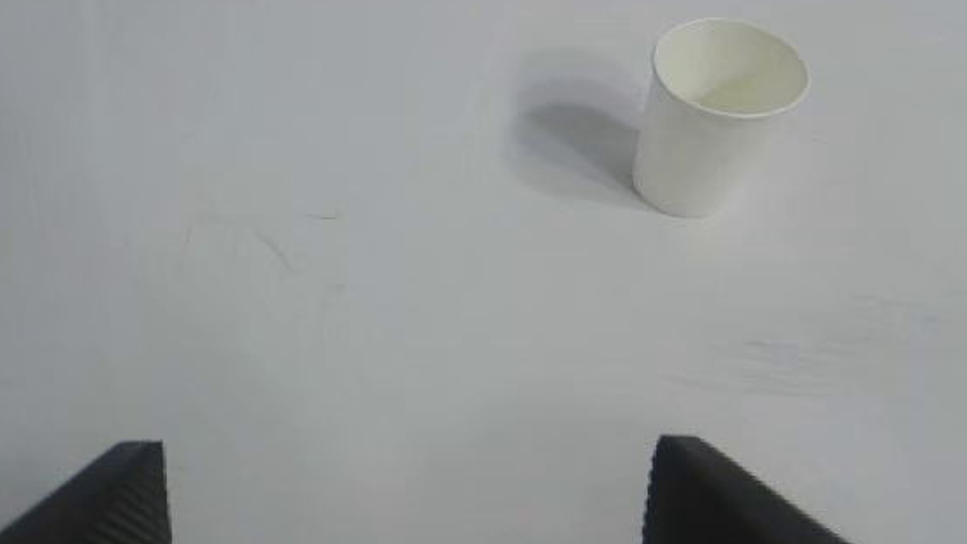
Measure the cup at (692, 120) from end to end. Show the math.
Actual span ≈ 9.8 cm
Endpoints: (640, 194), (759, 29)
Span in pixels = √((759 - 640)² + (194 - 29)²) = 203 px
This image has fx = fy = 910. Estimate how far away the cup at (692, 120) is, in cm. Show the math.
Depth = focal length × actual span / span in pixels = 910 × 9.8 / 203 = 43.9 cm
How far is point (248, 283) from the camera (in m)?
0.446
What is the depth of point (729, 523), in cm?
9.7
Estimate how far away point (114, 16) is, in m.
0.560
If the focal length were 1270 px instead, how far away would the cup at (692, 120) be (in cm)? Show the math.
Depth = focal length × actual span / span in pixels = 1270 × 9.8 / 203 = 61.3 cm
